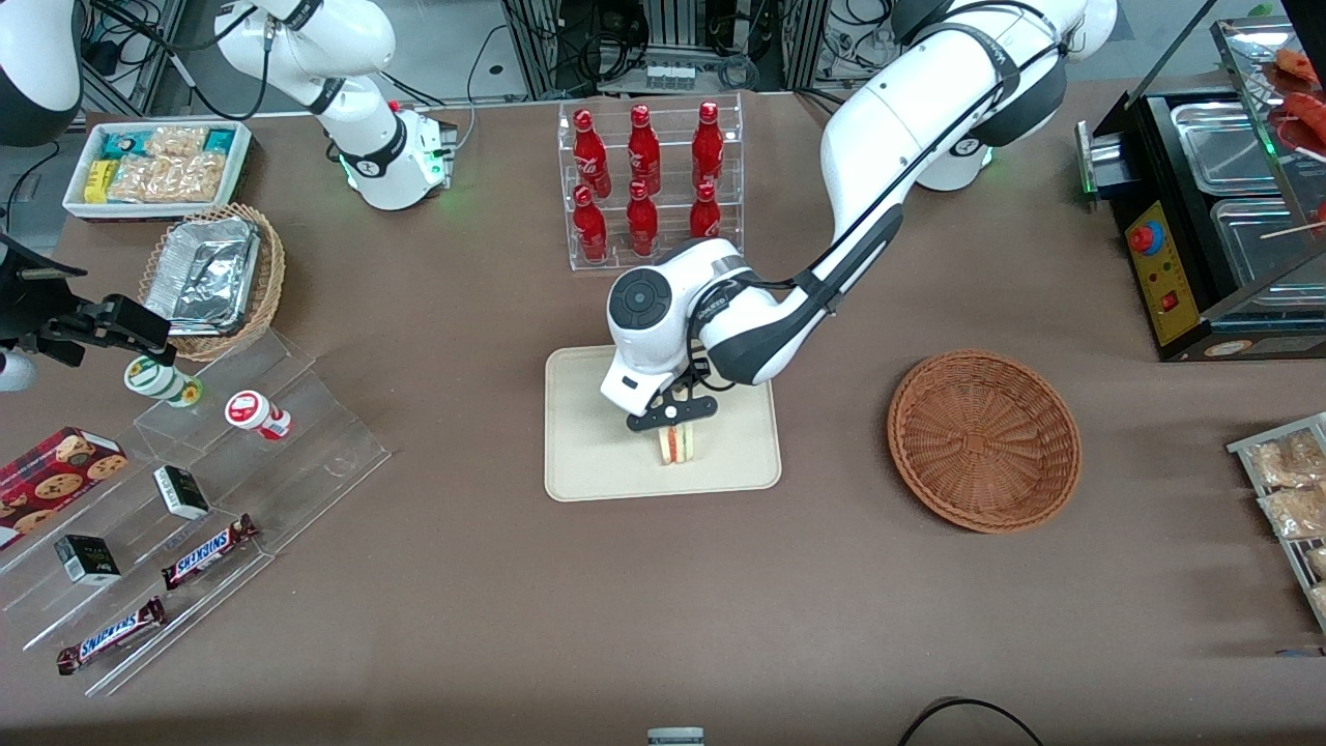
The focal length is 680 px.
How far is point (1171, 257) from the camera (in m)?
1.088
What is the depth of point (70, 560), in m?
0.928
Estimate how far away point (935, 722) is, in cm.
93.0
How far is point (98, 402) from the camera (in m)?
1.176
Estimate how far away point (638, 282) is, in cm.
71.4
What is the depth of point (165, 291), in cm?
118.5
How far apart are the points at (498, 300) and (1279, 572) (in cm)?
129.4
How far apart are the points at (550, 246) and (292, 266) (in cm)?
48.7
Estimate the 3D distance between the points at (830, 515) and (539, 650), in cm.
48.4
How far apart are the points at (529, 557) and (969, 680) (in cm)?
66.2
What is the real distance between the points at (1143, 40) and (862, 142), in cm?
242.0
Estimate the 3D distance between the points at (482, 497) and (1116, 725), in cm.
96.8
